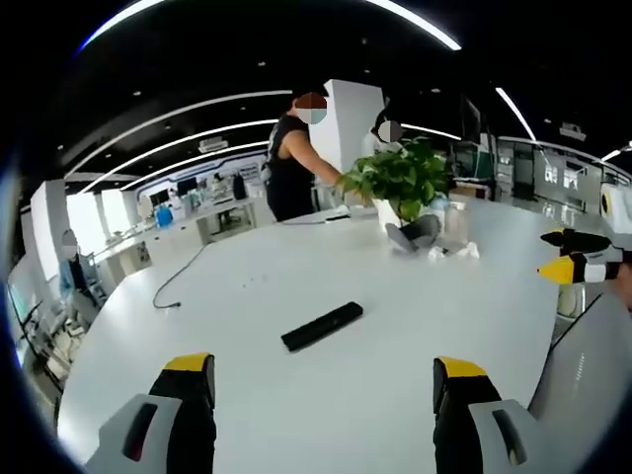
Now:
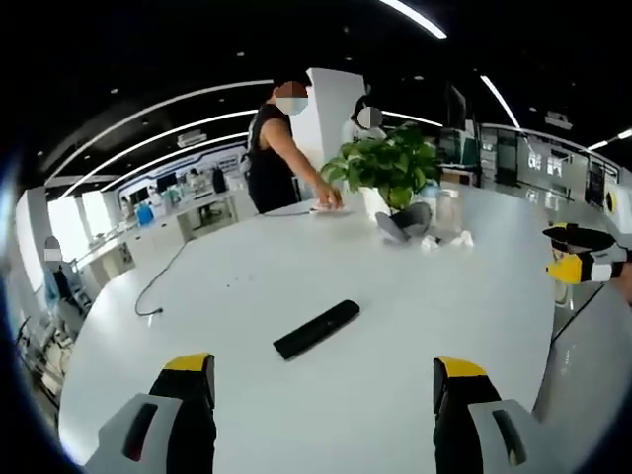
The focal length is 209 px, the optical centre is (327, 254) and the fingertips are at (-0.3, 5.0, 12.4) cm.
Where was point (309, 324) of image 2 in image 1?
[315, 321]
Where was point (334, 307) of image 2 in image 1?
[339, 308]
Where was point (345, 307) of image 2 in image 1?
[349, 308]
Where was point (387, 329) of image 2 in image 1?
[388, 330]
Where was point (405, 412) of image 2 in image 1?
[405, 410]
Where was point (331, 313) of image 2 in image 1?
[336, 313]
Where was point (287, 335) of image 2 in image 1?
[295, 330]
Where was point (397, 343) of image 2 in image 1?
[396, 342]
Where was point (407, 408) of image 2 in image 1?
[407, 407]
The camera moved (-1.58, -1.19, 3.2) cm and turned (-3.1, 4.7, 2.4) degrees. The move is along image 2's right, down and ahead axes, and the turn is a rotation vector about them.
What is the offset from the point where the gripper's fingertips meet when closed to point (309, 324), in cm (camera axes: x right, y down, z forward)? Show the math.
In image 1: (315, 321)
Lens distortion: small
Without the rotation = (315, 321) rotated by (3.1, -4.7, -2.4) degrees = (301, 310)
Parallax in y = 310 - 324 = -14 px
Pixels from centre = 310 - 254 = 56 px
Depth = (focal length * move down - pixels from centre * move ahead) / parallax = (209 * (-1.19) - 56 * 3.2) / (-14) = (-248.71 - 179.2) / (-14) = -427.91 / (-14) = 30.6 cm
Right of the camera: about -2.8 cm
Down from the camera: about 10.7 cm
From the fingertips = (right, down, depth) - fingertips = (-2.8, 10.7, 30.6) - (-0.3, 5.0, 12.4) = (-2.5, 5.7, 18.2) cm
Is that point where the fingertips would close? no
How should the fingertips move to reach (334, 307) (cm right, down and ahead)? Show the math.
In image 1: (339, 308)
Lens distortion: small
Without the rotation = (339, 308) rotated by (3.1, -4.7, -2.4) degrees = (324, 296)
Parallax in y = 296 - 307 = -11 px
Pixels from centre = 296 - 254 = 42 px
Depth = (focal length * move down - pixels from centre * move ahead) / parallax = (209 * (-1.19) - 42 * 3.2) / (-11) = (-248.71 - 134.4) / (-11) = -383.11 / (-11) = 34.8 cm
Right of the camera: about 1.2 cm
Down from the camera: about 9.1 cm
From the fingertips = (right, down, depth) - fingertips = (1.2, 9.1, 34.8) - (-0.3, 5.0, 12.4) = (1.5, 4.1, 22.4) cm
Is that point where the fingertips would close? no
